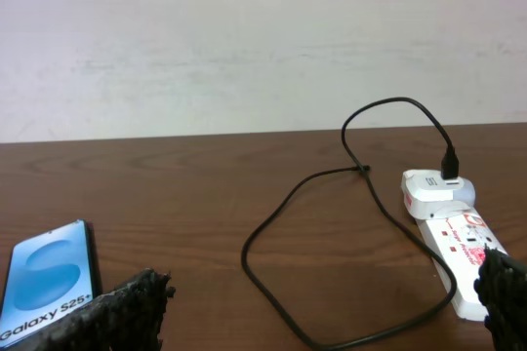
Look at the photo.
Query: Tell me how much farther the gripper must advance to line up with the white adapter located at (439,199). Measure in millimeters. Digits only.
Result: 213
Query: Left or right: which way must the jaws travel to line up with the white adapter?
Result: right
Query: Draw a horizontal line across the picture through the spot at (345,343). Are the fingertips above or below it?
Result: above
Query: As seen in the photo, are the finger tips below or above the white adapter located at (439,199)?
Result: below
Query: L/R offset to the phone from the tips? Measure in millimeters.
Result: left 253
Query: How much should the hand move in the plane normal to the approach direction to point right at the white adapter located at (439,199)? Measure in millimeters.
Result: right 132, down 87
